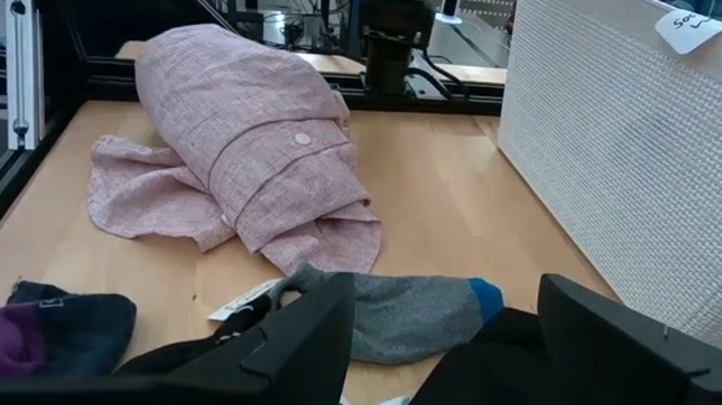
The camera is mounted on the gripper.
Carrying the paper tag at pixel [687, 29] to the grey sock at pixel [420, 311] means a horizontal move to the left in the frame.
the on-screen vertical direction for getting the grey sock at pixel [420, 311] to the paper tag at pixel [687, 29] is up
